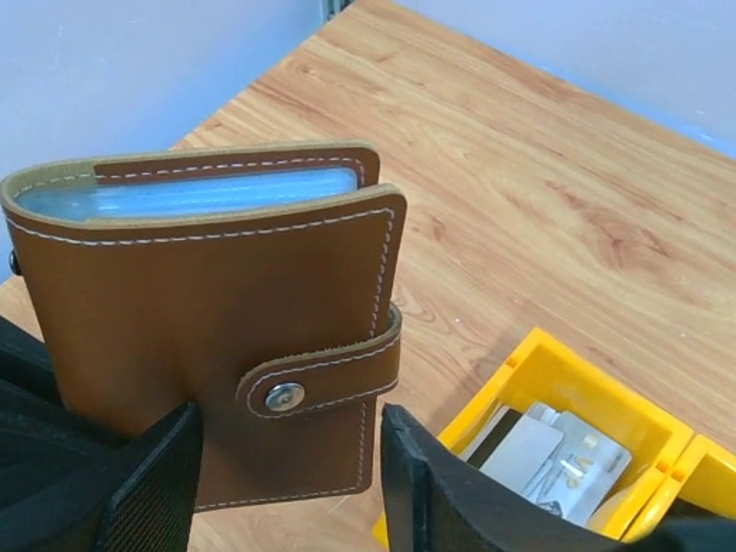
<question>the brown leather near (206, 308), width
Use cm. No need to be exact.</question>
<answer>7 centimetres</answer>
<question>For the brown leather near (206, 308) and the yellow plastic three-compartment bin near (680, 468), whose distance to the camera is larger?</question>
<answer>the yellow plastic three-compartment bin</answer>
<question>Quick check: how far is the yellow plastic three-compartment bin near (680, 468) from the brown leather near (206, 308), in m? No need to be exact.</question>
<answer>0.36 metres</answer>
